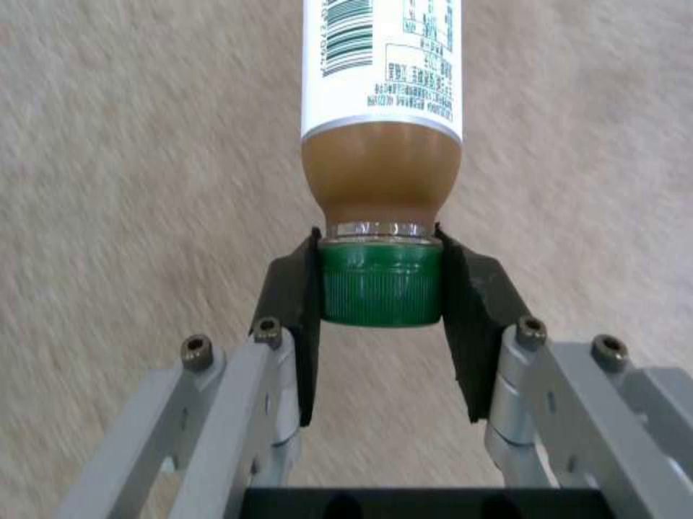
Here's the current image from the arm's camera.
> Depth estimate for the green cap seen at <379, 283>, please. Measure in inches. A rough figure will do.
4 inches
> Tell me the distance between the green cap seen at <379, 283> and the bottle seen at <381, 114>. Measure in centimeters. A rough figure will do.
4 centimeters
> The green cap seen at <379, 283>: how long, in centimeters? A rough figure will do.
4 centimeters
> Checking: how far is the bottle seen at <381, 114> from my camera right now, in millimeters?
104 millimeters
